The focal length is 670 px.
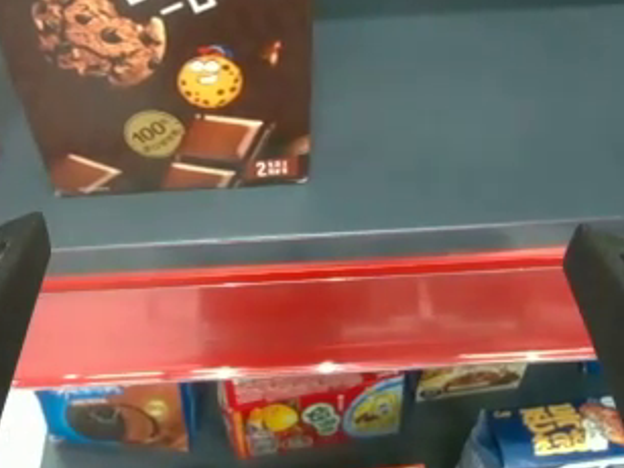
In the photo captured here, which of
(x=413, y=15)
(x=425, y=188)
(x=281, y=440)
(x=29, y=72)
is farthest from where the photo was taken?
(x=281, y=440)

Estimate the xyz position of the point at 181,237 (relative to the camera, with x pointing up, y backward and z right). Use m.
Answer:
(-0.001, -0.214, -0.042)

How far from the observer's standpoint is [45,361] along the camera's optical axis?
21.1cm

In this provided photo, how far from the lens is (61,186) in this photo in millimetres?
219

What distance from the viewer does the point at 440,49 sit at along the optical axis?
0.946ft

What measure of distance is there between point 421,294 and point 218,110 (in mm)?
86

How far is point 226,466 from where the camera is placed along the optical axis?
0.531m

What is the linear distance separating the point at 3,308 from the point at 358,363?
0.465 ft

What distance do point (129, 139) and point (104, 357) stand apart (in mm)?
71

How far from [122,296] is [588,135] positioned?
176 mm

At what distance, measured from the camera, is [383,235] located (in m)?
0.219

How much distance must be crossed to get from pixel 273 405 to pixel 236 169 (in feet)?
1.024

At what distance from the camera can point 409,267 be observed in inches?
8.44

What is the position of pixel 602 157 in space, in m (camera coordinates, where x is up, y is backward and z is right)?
(0.027, -0.247, 0.102)

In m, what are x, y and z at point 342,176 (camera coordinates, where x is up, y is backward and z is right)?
(0.020, -0.237, 0.010)

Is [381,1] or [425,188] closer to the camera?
[425,188]

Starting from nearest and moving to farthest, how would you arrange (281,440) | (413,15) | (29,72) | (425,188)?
(29,72) < (425,188) < (413,15) < (281,440)

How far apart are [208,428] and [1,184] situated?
14.65 inches

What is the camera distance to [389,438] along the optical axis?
54.9 centimetres

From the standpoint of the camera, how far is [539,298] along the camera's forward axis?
22.2 cm

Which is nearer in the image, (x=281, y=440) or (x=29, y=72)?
(x=29, y=72)

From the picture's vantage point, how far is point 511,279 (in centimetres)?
21.8

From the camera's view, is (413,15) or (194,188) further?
(413,15)
